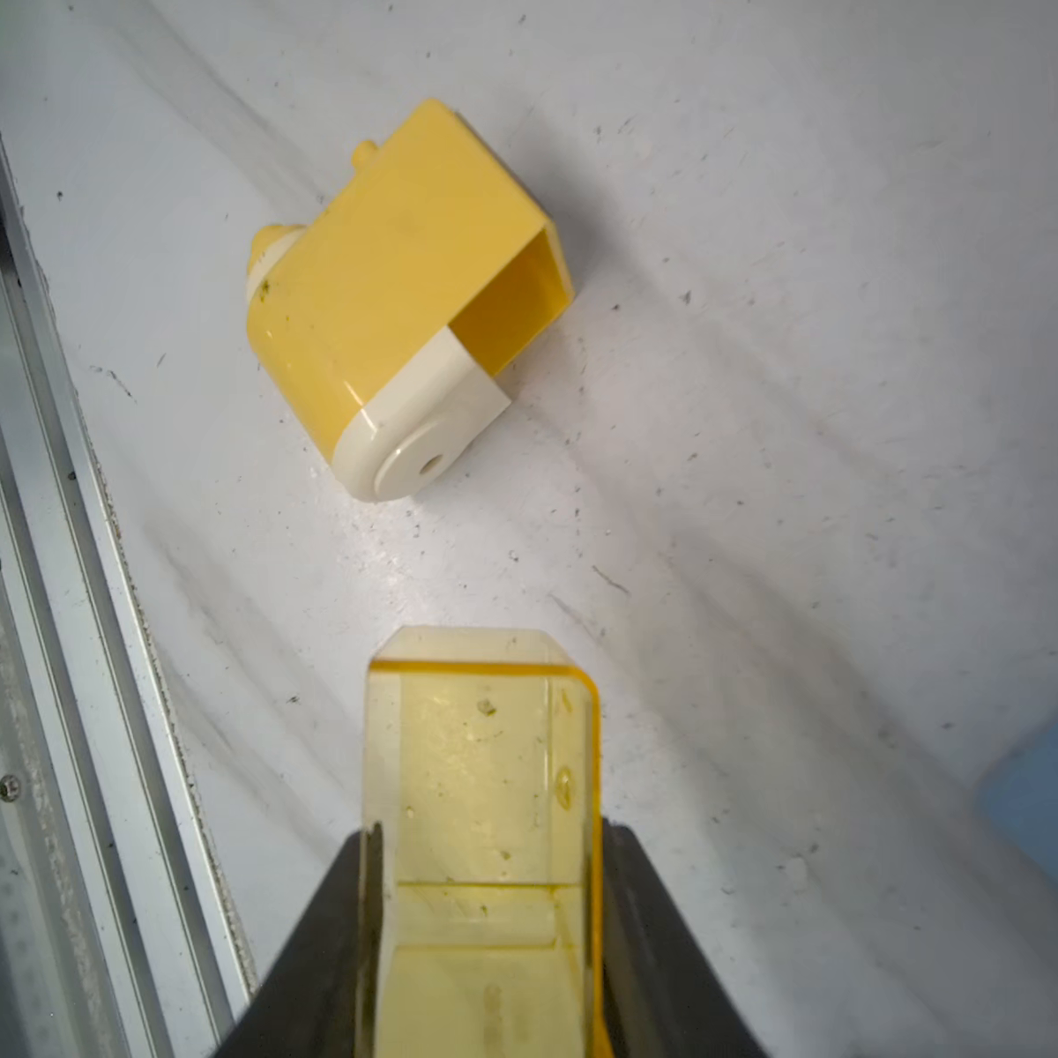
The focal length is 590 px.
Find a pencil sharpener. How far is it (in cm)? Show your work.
Position in the image: (397, 312)
Edges: (290, 406), (530, 196)
Size in pixels = sqrt((530 - 290)^2 + (406 - 196)^2) = 319 px
Physical size: about 8.0 cm
Distance from the camera = focal length * physical size / size in pixels = 590 * 8.0 / 319 = 14.8 cm
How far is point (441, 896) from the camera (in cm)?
7.4
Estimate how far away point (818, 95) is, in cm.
16.9
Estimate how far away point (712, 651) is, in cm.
17.2
